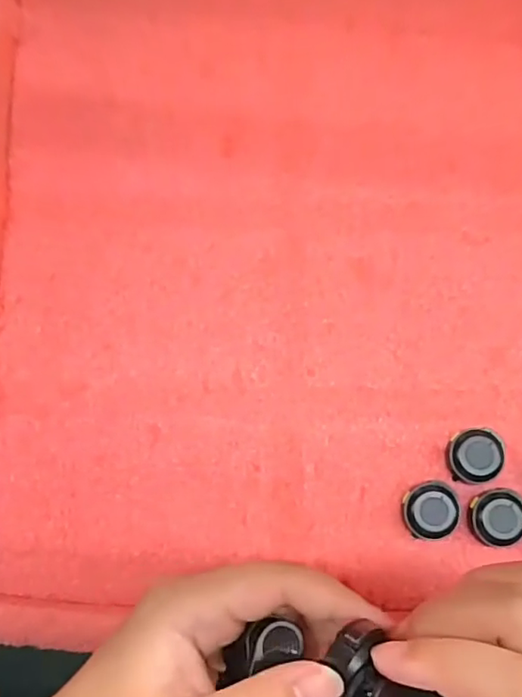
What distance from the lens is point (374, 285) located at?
1.085 feet

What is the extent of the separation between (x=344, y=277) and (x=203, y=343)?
0.293 ft

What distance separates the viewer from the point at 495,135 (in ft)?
1.138

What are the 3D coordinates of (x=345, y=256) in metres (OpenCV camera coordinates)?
(0.050, -0.051, 0.335)

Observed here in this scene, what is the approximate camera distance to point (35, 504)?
1.003 feet

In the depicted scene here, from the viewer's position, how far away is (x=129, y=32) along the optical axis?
0.367 m

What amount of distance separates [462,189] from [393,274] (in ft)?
0.218

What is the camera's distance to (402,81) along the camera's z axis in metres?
0.357

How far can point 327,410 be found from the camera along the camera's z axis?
12.35 inches

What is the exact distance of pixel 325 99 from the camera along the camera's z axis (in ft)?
1.160

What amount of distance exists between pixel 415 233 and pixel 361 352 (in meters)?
0.078

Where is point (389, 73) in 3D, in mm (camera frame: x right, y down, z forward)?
(79, -161, 358)

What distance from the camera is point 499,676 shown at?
0.146m

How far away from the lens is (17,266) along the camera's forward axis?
337 mm

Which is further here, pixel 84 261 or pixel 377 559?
pixel 84 261

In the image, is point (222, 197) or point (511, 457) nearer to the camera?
point (511, 457)

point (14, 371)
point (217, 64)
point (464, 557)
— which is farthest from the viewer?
point (217, 64)

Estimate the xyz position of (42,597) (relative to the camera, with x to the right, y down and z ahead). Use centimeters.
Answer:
(-11.4, 13.1, 29.2)

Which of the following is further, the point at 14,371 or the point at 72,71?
the point at 72,71

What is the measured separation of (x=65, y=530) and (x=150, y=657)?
141 mm

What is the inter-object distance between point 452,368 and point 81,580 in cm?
23.3

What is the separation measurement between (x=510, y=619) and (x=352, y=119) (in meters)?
0.287

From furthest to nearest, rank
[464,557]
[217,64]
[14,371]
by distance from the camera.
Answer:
[217,64], [14,371], [464,557]
